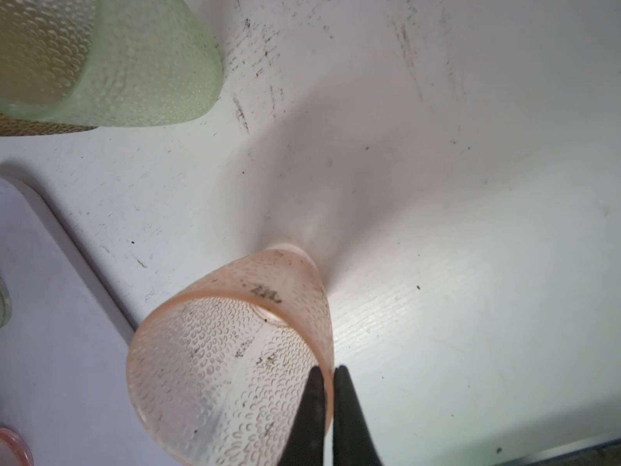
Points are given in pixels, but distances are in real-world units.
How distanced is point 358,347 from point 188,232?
0.131 metres

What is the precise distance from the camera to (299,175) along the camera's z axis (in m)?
0.153

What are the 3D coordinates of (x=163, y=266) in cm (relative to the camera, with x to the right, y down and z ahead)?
(-10.2, 2.2, 19.2)

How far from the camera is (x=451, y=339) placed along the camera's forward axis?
150 mm

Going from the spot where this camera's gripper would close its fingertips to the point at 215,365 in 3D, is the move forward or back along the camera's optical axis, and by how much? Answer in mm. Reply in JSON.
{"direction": "forward", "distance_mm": 27}

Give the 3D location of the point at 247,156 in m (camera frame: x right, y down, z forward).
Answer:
(-0.037, -0.043, 0.159)

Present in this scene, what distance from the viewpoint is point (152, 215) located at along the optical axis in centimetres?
18.5

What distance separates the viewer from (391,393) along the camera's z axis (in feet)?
0.550

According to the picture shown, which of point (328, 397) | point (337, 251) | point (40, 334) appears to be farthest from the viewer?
point (40, 334)

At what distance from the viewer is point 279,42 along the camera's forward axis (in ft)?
0.464

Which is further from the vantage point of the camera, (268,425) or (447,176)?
(447,176)

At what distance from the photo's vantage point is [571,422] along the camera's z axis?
14.1 cm

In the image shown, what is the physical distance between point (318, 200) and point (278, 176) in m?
0.027

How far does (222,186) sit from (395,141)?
0.348ft

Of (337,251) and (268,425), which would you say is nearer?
(268,425)

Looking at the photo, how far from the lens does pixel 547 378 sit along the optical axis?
0.458 feet

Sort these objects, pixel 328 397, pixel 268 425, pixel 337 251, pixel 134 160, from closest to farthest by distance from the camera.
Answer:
pixel 328 397, pixel 268 425, pixel 337 251, pixel 134 160

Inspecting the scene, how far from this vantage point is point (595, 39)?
105 mm

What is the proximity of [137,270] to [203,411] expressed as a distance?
0.128 metres

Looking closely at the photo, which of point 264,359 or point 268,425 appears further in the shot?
point 264,359

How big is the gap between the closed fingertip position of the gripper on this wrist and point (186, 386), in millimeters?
57

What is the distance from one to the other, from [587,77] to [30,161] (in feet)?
1.117

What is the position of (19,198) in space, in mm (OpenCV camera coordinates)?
(-209, -24, 205)

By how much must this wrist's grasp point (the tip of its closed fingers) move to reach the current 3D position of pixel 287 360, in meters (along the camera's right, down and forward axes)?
(-0.017, 0.013, 0.044)

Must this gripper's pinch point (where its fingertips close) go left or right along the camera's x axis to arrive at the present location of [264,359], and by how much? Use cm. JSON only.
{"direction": "left", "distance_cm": 2.9}

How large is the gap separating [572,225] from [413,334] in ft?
0.322

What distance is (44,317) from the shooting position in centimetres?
23.1
